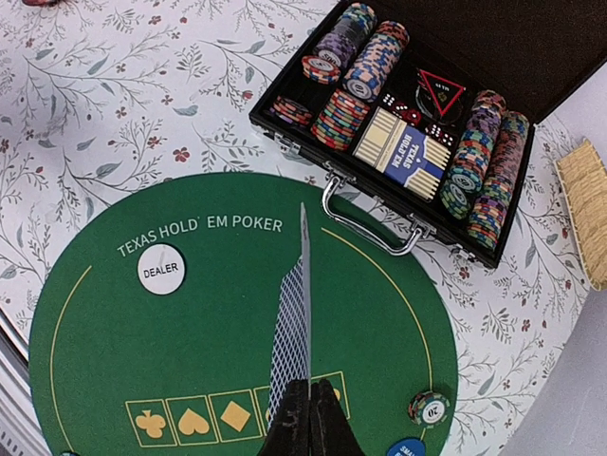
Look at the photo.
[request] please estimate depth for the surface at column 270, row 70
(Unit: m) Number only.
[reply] 0.33
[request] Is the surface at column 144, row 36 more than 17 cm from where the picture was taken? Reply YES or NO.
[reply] YES.
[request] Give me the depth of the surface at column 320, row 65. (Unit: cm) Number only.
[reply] 30
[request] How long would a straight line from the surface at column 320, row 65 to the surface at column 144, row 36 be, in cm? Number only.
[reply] 22
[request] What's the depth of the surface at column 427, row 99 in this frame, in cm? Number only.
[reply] 34
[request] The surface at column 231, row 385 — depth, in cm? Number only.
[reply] 28
